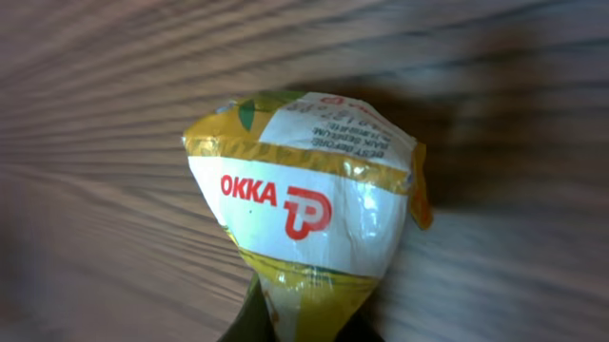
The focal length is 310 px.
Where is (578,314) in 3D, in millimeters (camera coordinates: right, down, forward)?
(83, 44, 93)

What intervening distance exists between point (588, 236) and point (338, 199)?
0.247 ft

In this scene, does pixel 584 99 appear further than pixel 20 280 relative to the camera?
No

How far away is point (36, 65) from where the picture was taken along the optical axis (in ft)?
0.572

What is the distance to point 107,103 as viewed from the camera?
15.7 cm

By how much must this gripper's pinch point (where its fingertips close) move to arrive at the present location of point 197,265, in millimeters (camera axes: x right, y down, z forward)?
(-56, 17, 72)

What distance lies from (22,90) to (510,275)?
269 millimetres

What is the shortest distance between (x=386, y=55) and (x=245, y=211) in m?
0.063

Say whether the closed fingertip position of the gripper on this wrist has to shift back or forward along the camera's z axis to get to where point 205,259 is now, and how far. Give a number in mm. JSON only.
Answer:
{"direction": "forward", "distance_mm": 67}

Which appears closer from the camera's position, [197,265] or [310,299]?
[310,299]

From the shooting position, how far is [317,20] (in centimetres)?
9.9

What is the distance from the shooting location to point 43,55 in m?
0.169

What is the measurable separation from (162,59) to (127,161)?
0.064 meters

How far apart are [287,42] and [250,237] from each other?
0.069 meters

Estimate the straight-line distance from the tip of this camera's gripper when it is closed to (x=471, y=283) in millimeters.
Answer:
59

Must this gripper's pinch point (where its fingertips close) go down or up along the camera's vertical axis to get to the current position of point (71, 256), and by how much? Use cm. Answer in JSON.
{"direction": "down", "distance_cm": 3.1}

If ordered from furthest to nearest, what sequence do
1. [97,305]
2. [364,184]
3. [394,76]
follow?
[97,305], [394,76], [364,184]

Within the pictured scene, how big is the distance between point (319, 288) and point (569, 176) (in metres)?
0.075

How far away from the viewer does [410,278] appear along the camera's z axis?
113mm

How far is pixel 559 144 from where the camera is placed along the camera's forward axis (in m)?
0.081

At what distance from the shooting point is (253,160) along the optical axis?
0.070 metres

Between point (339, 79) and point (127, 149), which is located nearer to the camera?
point (339, 79)

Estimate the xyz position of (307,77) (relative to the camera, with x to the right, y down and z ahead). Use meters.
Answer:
(0.002, -0.032, 0.106)

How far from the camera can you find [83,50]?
0.153 m

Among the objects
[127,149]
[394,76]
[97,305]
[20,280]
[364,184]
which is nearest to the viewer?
[364,184]

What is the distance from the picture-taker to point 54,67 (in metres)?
0.168

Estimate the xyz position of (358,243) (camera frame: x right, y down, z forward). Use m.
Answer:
(0.012, 0.016, 0.067)
